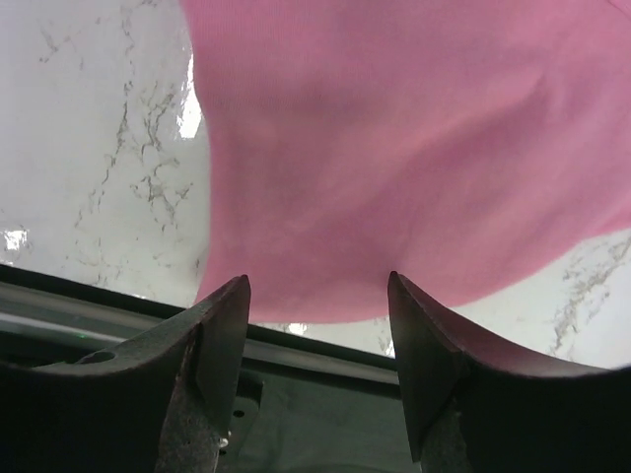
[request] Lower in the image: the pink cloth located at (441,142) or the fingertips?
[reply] the fingertips
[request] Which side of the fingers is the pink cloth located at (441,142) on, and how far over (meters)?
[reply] 0.047 meters to the right
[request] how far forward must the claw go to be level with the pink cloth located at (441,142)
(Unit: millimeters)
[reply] 39 millimeters
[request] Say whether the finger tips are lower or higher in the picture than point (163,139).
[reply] lower
